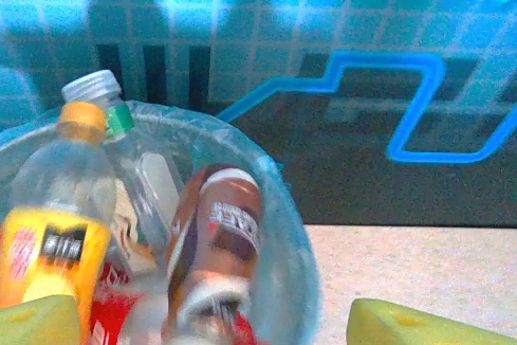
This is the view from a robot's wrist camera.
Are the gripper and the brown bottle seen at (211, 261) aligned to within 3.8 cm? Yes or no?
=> no
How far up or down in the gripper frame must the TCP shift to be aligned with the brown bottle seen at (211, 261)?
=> down 7.6 cm
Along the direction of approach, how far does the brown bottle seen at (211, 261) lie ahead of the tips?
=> 11.1 cm
